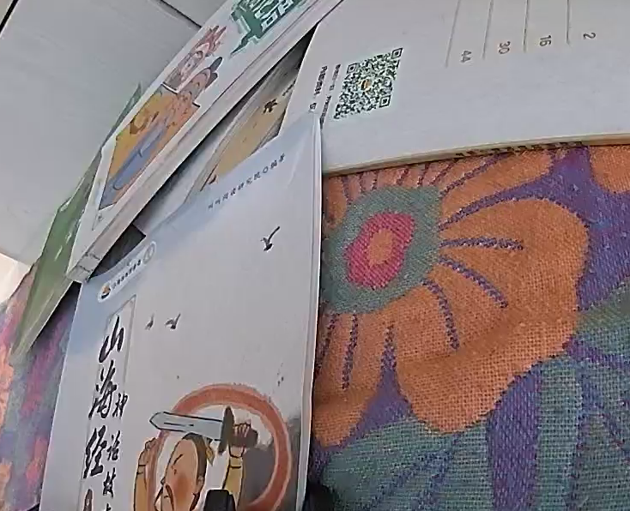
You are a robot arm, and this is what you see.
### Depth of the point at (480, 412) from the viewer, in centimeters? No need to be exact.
10 centimeters or so.

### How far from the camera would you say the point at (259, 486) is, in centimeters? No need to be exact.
Approximately 12 centimeters.

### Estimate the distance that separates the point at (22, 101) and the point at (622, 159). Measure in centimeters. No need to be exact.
55 centimeters

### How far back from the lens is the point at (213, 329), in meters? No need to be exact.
The point at (213, 329) sits about 0.17 meters away.

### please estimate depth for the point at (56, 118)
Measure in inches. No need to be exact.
Estimated at 20 inches.

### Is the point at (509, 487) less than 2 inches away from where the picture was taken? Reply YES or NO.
NO

